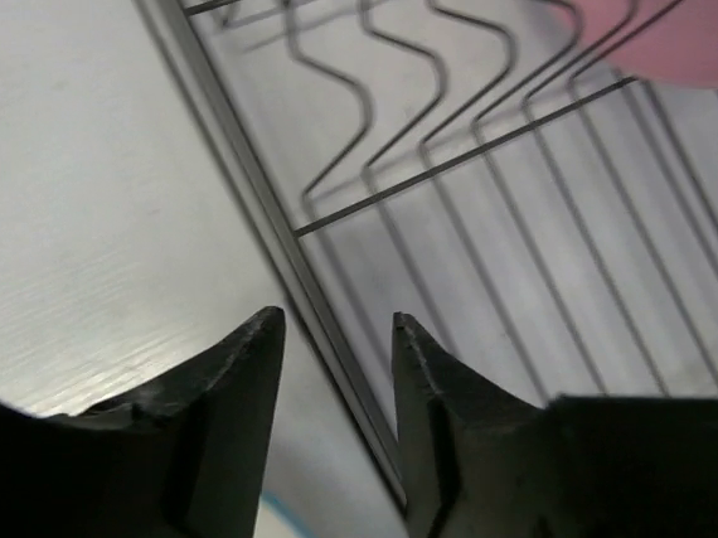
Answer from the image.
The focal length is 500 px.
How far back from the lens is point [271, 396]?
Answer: 0.131 m
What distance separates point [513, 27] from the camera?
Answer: 0.273 m
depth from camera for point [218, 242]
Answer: 0.226 m
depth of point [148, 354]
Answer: 0.214 m
